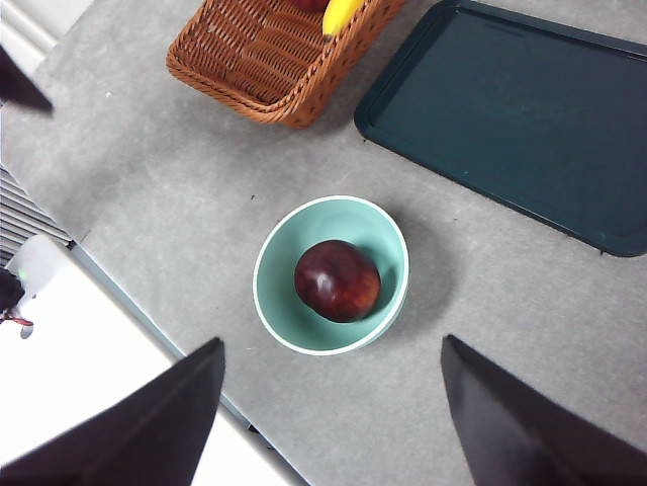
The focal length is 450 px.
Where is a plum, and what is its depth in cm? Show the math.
Pixel: (336, 277)
Endpoints: (303, 255), (372, 306)
Span in pixels = sqrt((372 - 303)^2 + (306 - 255)^2) = 86 px
True span ≈ 6.3 cm
Depth = focal length * true span / span in pixels = 450 * 6.3 / 86 = 33.0 cm
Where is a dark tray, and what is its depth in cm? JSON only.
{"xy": [524, 108], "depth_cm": 37.2}
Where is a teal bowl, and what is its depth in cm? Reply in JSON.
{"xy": [354, 220], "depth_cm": 35.9}
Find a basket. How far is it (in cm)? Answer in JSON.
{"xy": [257, 55], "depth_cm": 50.4}
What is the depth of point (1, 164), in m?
0.620
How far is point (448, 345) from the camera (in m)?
0.115
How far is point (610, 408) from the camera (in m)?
0.282
